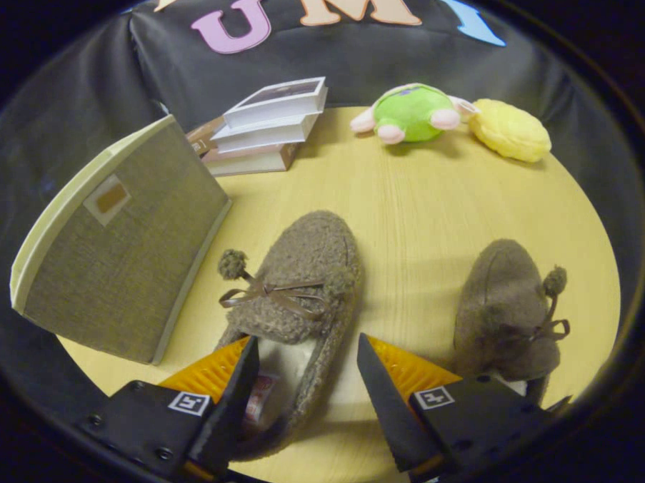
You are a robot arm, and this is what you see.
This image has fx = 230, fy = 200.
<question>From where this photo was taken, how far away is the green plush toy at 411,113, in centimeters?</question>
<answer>About 28.1 cm from the camera.</answer>
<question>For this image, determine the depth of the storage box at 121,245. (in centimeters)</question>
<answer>Maybe 15.3 cm.</answer>
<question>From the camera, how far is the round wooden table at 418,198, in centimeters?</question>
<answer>It's roughly 26.9 cm from the lens.</answer>
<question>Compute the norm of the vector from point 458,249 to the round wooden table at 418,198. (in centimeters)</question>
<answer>I'd say 9.0 cm.</answer>
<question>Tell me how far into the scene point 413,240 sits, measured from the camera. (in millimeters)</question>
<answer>I'd estimate 233 mm.</answer>
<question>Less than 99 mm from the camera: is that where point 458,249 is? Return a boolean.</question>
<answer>False</answer>
